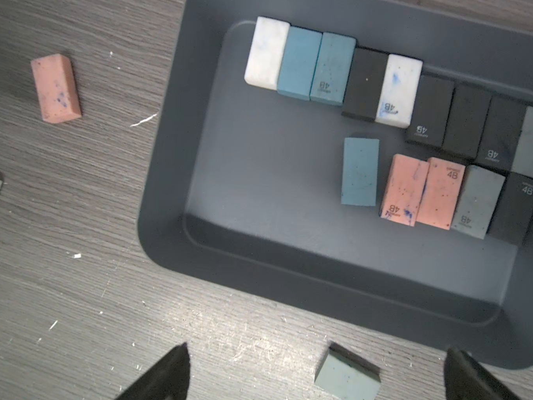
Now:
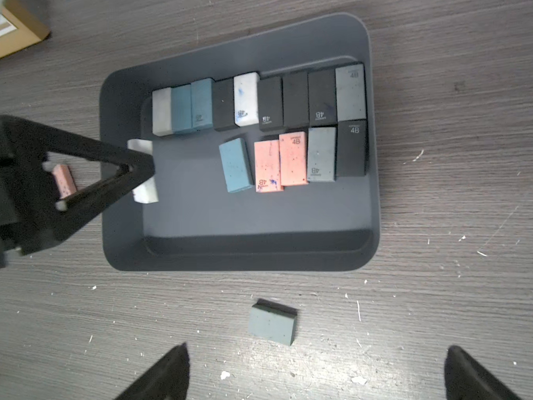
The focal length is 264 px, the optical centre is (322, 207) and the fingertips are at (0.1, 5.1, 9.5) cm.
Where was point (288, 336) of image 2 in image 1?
out of view
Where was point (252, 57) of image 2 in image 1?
[424, 39]
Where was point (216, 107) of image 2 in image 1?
[354, 84]
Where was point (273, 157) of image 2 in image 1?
[418, 183]
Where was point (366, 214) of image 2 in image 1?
[501, 288]
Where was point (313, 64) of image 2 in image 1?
[492, 85]
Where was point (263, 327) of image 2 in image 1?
[339, 383]
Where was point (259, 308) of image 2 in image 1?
[338, 358]
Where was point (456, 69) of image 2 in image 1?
out of view
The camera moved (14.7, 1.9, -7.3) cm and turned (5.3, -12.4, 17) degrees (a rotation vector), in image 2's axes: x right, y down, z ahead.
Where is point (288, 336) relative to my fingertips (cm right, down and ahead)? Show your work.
Same point in image 1: out of view, so can't triangulate
Depth by eye: about 24.4 cm
Right of the camera: about -3.1 cm
Down from the camera: about 11.1 cm
Offset = (right, down, depth) - fingertips = (-3.1, 11.1, 24.4) - (0.1, 5.1, 9.5) = (-3.2, 6.0, 14.9) cm
Is that point where the fingertips would close? no
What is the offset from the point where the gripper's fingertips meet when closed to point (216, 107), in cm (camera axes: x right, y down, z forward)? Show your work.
Same point in image 1: (354, 84)
Lens distortion: small
With the camera's turn undone = (354, 84) rotated by (-5.3, 12.4, -17) degrees = (377, 96)
Disparity in x = 377 - 216 = 161 px
Pixels from centre = 377 - 322 = 55 px
Depth = (focal length * move right - pixels from centre * move ahead) / disparity = (264 * 14.7 - 55 * (-7.3)) / 161 = (3880.8 - (-401.5)) / 161 = 4282.3 / 161 = 26.6 cm
Right of the camera: about -10.7 cm
Down from the camera: about -9.4 cm
Offset = (right, down, depth) - fingertips = (-10.7, -9.4, 26.6) - (0.1, 5.1, 9.5) = (-10.8, -14.5, 17.1) cm
Is that point where the fingertips would close? no
